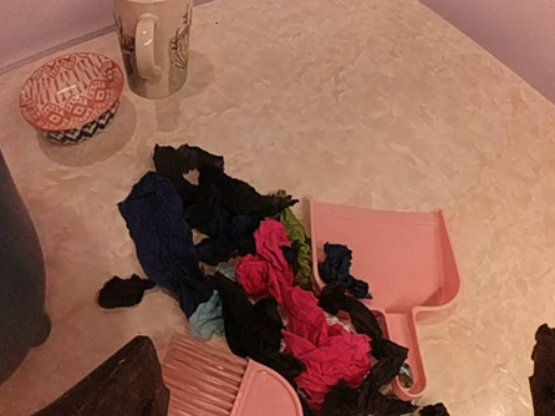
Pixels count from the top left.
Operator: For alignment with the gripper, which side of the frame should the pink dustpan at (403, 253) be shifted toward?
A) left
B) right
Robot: A) left
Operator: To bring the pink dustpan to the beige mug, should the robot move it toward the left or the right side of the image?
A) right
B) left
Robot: B) left
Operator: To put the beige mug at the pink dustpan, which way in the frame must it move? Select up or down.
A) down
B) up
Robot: A) down
